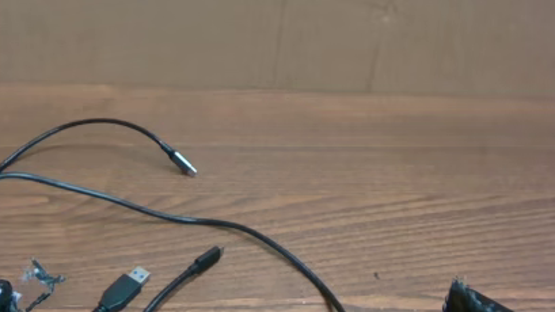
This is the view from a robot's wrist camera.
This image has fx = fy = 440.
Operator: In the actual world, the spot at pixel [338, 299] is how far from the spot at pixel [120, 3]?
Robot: Approx. 442 mm
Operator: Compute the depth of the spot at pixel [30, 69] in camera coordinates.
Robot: Approx. 557 mm
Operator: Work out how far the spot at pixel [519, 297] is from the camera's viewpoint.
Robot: Approx. 350 mm
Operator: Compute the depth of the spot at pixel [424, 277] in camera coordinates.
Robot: Approx. 353 mm
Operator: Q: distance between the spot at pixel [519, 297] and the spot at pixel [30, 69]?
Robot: Approx. 594 mm
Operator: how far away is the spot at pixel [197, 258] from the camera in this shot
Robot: Approx. 327 mm
